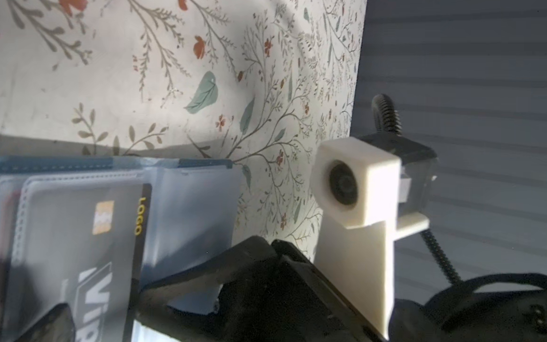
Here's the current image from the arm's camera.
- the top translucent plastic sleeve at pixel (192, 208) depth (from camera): 16.6 cm
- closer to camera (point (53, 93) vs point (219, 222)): point (53, 93)
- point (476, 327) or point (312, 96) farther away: point (312, 96)
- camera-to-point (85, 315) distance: 11.4 cm
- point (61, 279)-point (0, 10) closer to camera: point (0, 10)
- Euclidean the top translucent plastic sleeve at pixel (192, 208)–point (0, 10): 11.3 cm
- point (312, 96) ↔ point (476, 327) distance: 26.3 cm
